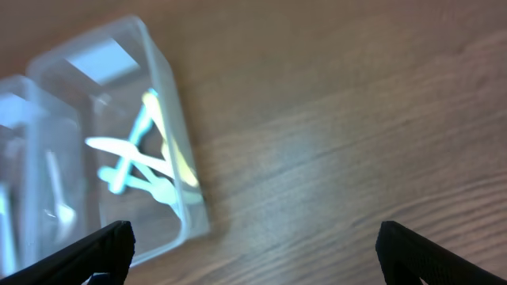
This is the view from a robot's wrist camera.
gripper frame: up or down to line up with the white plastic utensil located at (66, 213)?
Down

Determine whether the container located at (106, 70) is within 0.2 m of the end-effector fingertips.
No

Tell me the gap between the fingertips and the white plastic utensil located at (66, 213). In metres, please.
0.420 m

